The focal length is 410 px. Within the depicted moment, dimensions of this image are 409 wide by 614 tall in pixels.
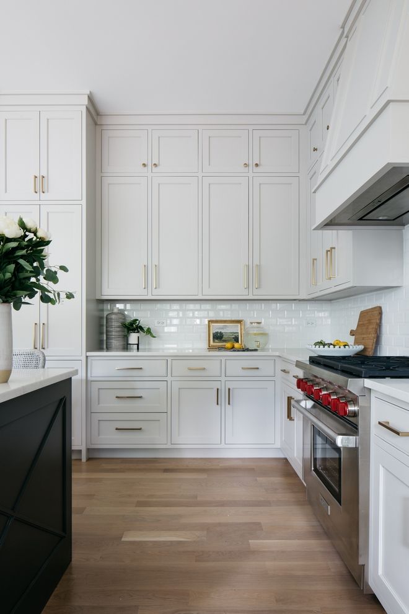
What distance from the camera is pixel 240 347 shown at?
3703mm

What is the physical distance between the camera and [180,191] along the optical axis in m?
3.75

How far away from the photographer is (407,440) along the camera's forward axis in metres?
1.34

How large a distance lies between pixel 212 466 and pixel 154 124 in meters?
3.00

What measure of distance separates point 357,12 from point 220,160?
5.30 feet

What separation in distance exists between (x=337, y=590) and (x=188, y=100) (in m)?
3.50

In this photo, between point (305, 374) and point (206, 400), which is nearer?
point (305, 374)

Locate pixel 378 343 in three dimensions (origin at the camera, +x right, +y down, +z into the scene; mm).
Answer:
(1172, 245, 2785)

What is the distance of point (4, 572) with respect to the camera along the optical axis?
1.30m

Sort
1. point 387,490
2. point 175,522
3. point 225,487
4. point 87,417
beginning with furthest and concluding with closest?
point 87,417 > point 225,487 > point 175,522 > point 387,490

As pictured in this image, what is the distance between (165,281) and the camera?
3.73 meters

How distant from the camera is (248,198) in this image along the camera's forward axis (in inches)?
147

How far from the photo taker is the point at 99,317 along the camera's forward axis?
12.8 ft

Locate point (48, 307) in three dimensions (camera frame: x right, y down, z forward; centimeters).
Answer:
(-129, 1, 341)

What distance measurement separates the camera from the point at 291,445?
3045mm

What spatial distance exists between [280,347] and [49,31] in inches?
122

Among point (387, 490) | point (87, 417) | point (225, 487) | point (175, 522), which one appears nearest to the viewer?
point (387, 490)

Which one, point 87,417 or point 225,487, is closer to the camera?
point 225,487

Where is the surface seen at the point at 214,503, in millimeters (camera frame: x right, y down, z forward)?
(64, 1229, 2580)

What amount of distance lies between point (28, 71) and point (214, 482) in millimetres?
3350

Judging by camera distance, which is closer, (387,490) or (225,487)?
(387,490)

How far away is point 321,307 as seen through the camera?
159 inches

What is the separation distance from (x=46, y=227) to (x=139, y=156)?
1.06 meters
